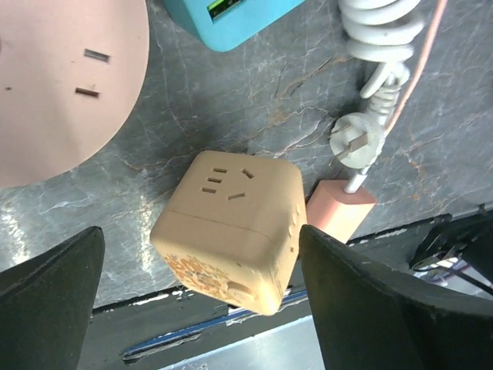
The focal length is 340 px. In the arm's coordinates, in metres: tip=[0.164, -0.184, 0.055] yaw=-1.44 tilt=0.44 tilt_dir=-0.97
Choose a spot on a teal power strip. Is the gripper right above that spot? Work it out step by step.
Teal power strip: pixel (223, 21)
Where the gripper would land: (200, 233)
Error right in the picture ≈ 0.015 m
Error up in the picture ≈ 0.081 m
Picture right, in the arm's axes = (cos(yaw), sin(yaw)) = (cos(-1.44), sin(-1.44)) = (0.130, -0.991)
Picture up, in the arm's axes = (-sin(yaw), cos(yaw)) = (0.991, 0.130)
Move = error right × picture right + error up × picture up = 0.015 × (0.130, -0.991) + 0.081 × (0.991, 0.130) = (0.082, -0.004) m
Goal = tip + move = (0.164, -0.184) + (0.082, -0.004) = (0.246, -0.188) m
Length of the move = √(0.082² + (-0.004)²) = 0.082 m
Lined up (within 0.02 m)? 0.082 ≥ 0.02, so no
